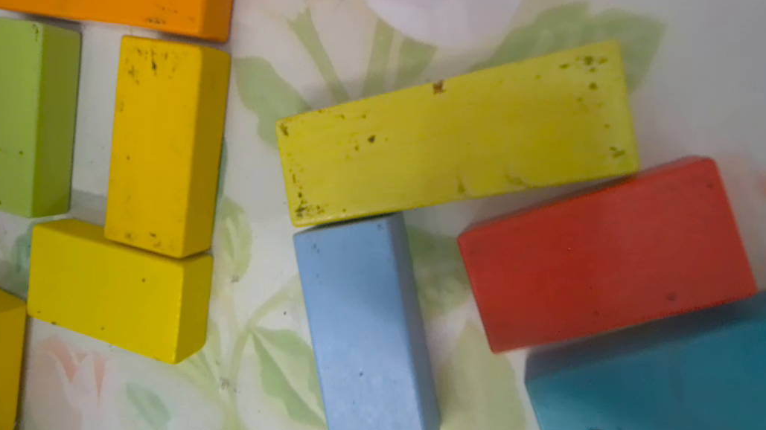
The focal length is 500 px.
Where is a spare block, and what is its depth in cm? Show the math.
Pixel: (603, 251)
Edges: (477, 303), (735, 221)
Apparent size = sqrt((735 - 477)**2 + (303 - 221)**2) = 271 px
Actual size ~ 5.9 cm
Depth = focal length * actual size / apparent size = 500 * 5.9 / 271 = 10.9 cm
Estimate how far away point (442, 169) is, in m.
0.126
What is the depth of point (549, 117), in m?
0.117
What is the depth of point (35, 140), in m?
0.165
